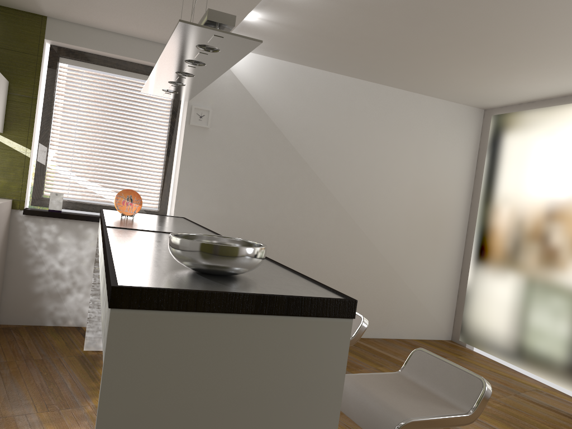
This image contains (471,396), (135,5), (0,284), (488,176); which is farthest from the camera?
(488,176)

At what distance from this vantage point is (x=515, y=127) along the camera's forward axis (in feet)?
17.4

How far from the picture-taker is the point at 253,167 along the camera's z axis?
16.0ft

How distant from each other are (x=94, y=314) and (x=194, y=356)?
118 inches

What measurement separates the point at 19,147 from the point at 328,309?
12.5 feet

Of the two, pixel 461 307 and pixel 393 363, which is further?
pixel 461 307

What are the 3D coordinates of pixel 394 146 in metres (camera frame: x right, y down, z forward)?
(1.19, -0.74, 5.42)

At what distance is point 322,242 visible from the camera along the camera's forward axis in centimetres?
519

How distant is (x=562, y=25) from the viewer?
10.6 feet

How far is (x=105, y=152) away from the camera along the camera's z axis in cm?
465

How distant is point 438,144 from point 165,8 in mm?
3355

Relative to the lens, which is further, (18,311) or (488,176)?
(488,176)

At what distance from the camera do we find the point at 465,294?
5.76 m

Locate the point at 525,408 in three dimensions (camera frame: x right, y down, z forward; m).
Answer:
(1.90, 1.54, 3.94)

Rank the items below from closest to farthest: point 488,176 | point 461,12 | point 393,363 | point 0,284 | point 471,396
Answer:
1. point 471,396
2. point 461,12
3. point 0,284
4. point 393,363
5. point 488,176

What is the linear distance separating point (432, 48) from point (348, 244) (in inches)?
85.6

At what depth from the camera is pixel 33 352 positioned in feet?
12.3

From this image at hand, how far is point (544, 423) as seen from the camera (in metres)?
3.69

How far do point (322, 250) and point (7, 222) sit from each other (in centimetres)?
292

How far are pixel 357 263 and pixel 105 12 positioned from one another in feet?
11.1

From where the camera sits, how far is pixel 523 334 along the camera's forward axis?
492 cm

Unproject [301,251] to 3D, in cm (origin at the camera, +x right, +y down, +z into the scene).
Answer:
(16, 38, 511)

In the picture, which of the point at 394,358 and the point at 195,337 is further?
the point at 394,358
